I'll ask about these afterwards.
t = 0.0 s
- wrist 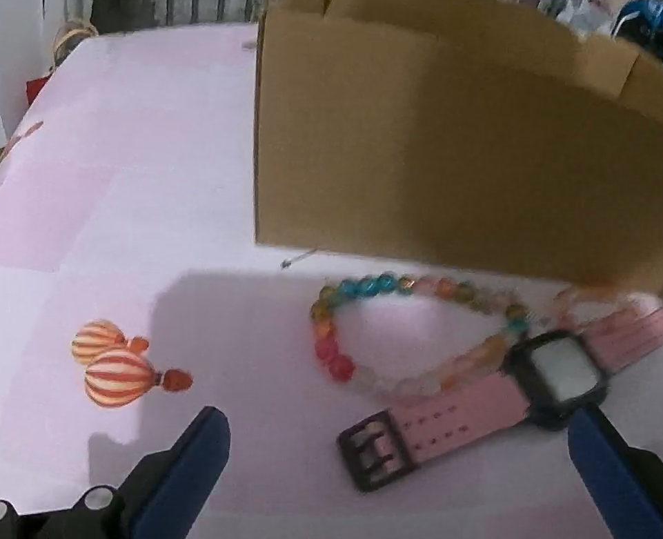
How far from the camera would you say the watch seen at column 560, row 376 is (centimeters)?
15.9

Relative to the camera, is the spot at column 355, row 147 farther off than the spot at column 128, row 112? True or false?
False.

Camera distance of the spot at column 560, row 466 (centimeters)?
14.4

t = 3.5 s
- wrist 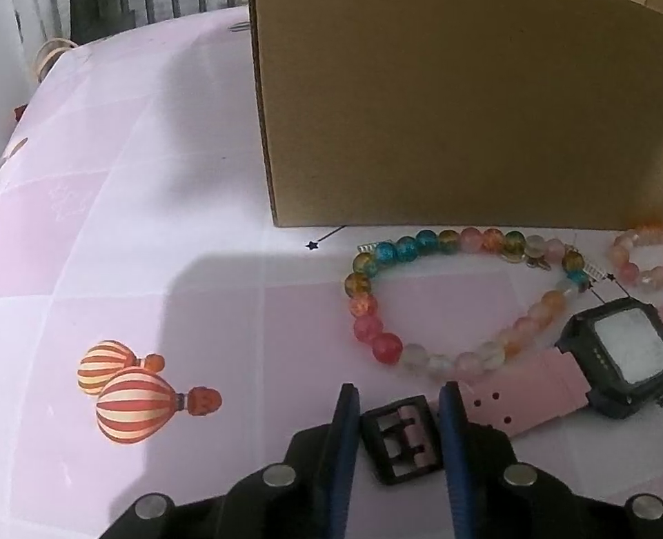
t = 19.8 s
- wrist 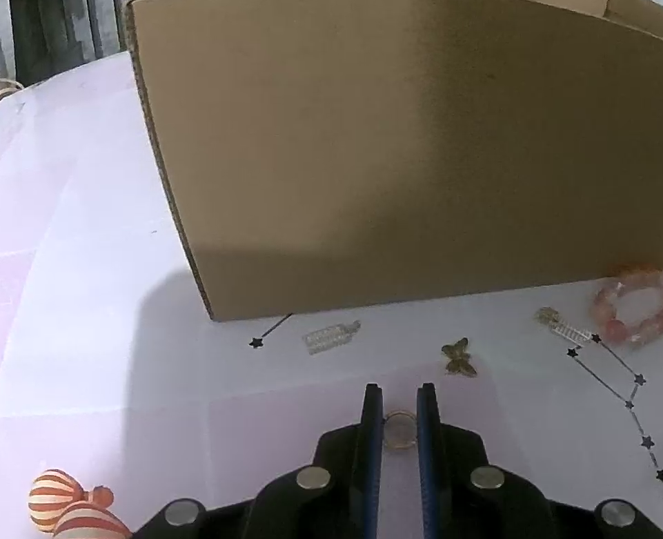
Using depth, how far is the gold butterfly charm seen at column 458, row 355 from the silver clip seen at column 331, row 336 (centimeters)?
4.7

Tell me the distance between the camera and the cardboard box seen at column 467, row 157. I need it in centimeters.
11.2

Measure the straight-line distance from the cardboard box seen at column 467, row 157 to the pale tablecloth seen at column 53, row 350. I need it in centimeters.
17.3

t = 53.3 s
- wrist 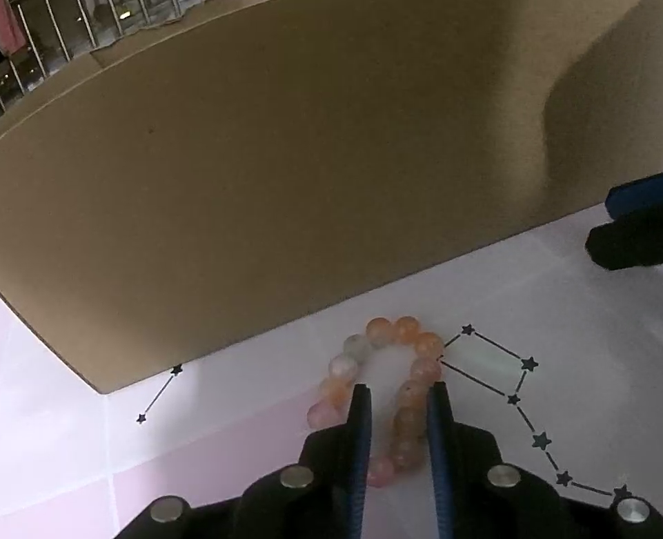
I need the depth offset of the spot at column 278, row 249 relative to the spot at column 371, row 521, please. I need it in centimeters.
3.6

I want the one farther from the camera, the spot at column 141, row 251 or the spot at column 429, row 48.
spot at column 141, row 251

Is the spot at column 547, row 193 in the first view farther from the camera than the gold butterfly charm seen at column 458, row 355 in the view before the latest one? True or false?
True.

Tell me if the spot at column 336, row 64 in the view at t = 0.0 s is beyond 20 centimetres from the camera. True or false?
False.

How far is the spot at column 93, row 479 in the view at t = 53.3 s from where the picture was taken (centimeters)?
13.6

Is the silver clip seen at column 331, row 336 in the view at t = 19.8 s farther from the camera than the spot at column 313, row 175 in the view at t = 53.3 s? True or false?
True.

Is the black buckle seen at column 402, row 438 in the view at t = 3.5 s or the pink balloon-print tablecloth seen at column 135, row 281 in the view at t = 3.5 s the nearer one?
black buckle

